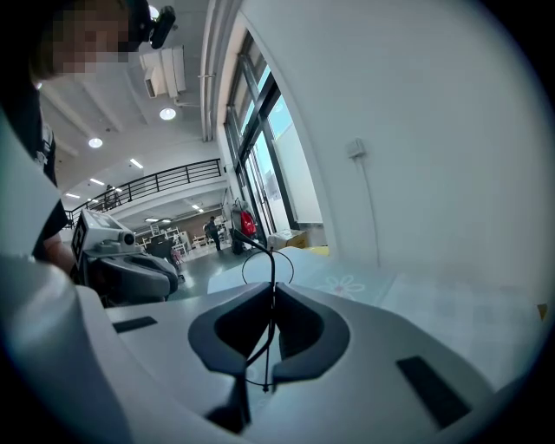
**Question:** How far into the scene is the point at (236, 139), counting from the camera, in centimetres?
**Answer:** Around 332.5 cm.

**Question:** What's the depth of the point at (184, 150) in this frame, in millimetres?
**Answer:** 4099 mm or so.

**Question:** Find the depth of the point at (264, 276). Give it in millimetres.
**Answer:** Depth: 599 mm.

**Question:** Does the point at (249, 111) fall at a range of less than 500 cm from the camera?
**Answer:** yes

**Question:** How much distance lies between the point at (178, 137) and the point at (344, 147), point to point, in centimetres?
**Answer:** 606.9 cm

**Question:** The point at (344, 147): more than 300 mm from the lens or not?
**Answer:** yes

